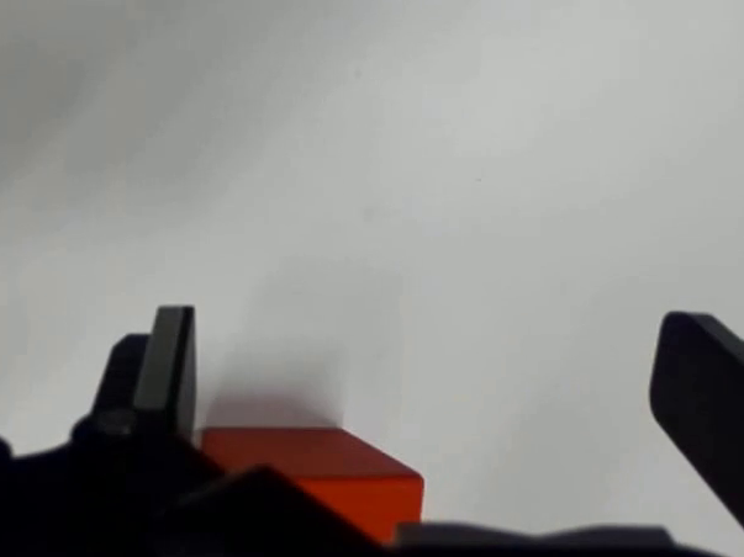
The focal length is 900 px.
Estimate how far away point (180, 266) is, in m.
0.267
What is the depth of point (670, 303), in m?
0.342
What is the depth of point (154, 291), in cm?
26.5
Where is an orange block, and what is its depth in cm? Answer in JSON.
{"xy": [338, 468], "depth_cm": 25.3}
